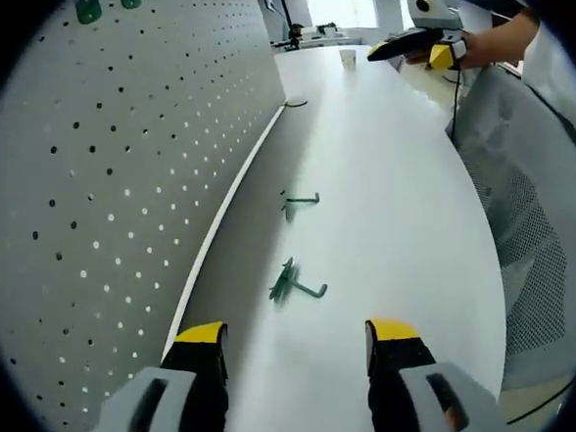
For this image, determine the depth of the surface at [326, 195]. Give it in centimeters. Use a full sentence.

From the lens, the surface at [326, 195] is about 25.1 centimeters away.

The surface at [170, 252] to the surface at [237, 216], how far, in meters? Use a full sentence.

The segment joining the surface at [170, 252] and the surface at [237, 216] has a length of 0.101 meters.

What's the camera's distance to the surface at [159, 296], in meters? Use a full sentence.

Along the camera's viewing axis, the surface at [159, 296] is 0.167 meters out.

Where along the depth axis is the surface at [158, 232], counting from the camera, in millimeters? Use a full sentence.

Measured from the camera, the surface at [158, 232] is 171 millimeters away.

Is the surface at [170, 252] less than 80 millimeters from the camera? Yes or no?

No

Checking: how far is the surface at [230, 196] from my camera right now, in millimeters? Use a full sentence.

The surface at [230, 196] lies at roughly 287 millimeters from the camera.

